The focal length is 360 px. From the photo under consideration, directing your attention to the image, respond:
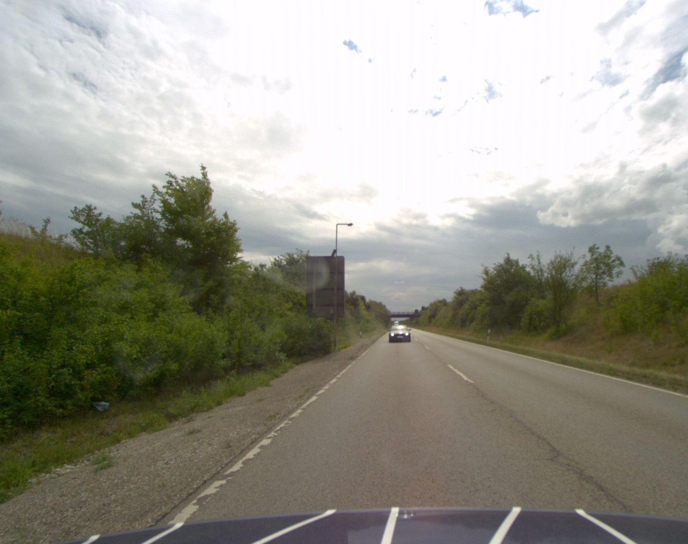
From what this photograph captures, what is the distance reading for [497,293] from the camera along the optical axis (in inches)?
1331

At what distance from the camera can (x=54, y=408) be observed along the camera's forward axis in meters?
6.44

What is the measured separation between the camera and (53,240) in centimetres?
1483

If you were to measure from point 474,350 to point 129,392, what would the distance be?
53.3 feet

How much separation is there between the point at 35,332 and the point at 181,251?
40.6ft

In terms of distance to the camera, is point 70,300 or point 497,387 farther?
point 497,387

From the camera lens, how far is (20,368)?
248 inches

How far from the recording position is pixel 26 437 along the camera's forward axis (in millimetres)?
5951

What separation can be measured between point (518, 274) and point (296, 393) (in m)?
29.5

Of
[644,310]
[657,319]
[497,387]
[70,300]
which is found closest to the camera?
[70,300]

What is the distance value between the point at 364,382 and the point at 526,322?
20.7 metres

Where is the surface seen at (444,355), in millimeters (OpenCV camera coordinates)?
(5100, 4145, 17148)

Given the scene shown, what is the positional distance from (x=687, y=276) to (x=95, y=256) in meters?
24.5

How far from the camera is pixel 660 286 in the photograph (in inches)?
566

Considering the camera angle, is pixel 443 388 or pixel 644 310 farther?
pixel 644 310

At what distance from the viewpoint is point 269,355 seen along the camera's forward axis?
16.2 m

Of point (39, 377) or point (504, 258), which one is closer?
point (39, 377)

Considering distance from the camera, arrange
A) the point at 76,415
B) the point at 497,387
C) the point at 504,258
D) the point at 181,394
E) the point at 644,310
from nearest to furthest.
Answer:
the point at 76,415, the point at 497,387, the point at 181,394, the point at 644,310, the point at 504,258

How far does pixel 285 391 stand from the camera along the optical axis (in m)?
9.88

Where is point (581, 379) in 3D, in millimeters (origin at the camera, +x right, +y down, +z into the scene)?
(6457, 2858, 8623)

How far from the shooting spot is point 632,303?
51.8 ft

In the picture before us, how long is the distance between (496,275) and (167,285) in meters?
29.4

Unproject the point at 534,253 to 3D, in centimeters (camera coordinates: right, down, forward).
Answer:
(1726, -177, 3086)
